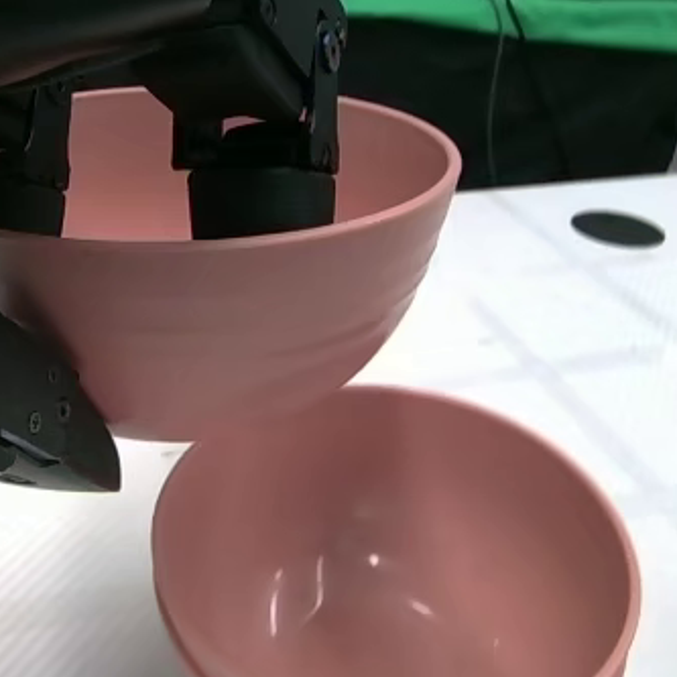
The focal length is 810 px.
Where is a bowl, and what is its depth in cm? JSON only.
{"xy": [383, 547], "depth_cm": 24.8}
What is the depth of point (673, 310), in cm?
44.3
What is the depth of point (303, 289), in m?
0.127
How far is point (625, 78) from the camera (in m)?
0.897
